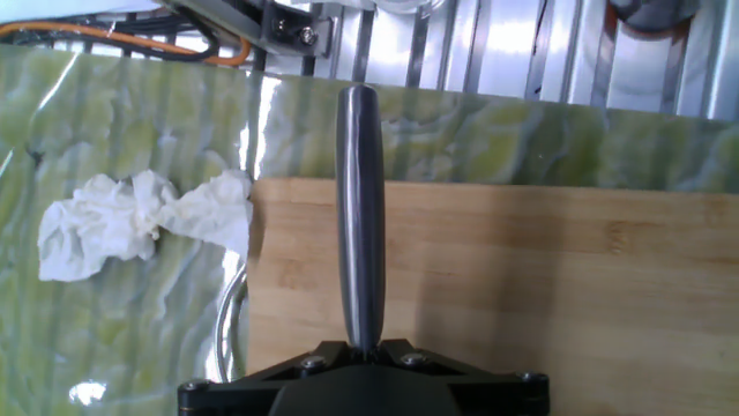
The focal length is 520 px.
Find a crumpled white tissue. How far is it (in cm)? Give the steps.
Pixel: (140, 222)
Endpoints: (137, 173), (149, 258)
Size in the image = √((149 - 137)² + (258 - 173)²) = 86 px
Physical size ≈ 6.6 cm
Depth = focal length × physical size / size in the image = 520 × 6.6 / 86 = 39.9 cm
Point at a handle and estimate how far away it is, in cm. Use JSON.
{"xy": [359, 208], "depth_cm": 15.3}
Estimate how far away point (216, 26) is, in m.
0.329
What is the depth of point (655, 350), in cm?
30.1
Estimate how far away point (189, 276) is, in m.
0.406
